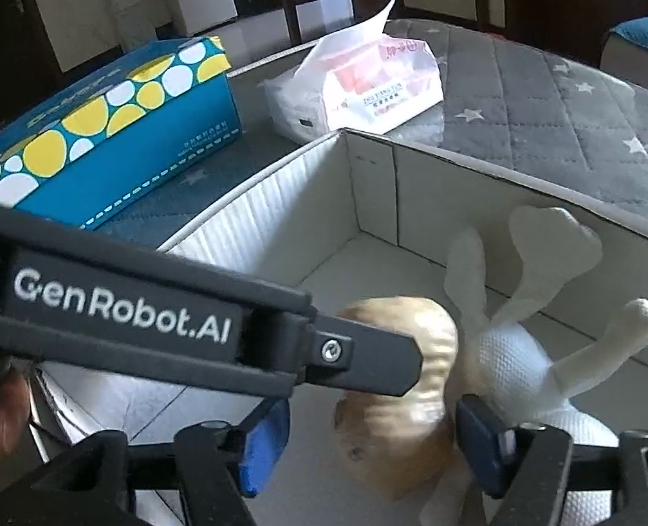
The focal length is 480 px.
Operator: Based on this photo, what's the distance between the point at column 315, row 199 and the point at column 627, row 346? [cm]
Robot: 15.9
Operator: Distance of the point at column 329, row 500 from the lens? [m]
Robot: 0.167
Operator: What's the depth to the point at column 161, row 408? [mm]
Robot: 210
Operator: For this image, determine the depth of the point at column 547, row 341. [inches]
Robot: 7.7
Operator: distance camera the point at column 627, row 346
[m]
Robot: 0.129
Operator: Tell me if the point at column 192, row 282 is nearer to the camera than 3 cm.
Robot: no
